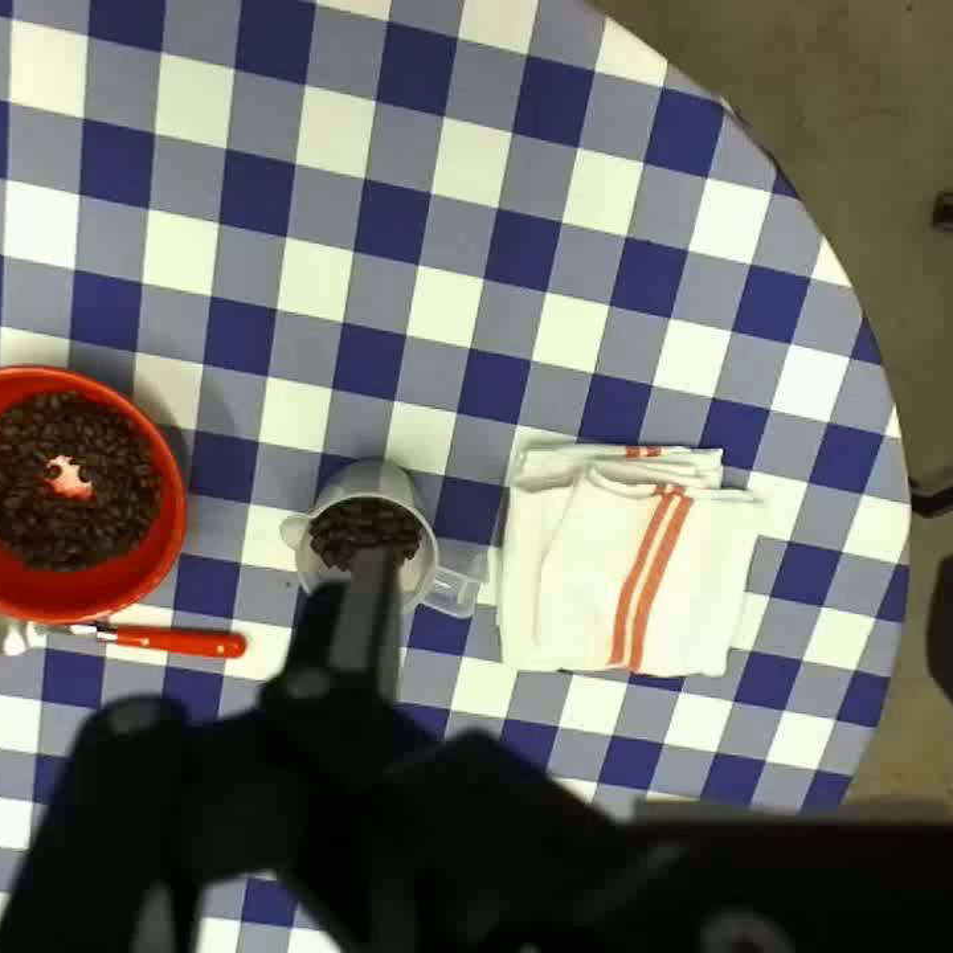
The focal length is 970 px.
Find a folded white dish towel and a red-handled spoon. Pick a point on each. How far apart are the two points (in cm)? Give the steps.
Folded white dish towel: at (632, 569), depth ≈ 65.3 cm
Red-handled spoon: at (159, 639), depth ≈ 65.9 cm
Offset across the image ≈ 32.3 cm
Depth offset = 65.9 - 65.3 = 0.6 cm
Distance = √(offset across the image² + depth offset²) = √(32.3² + 0.6²) = 32.3 cm
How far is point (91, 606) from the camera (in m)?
0.602
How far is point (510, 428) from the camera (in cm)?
63.2
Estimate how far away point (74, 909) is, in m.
0.083
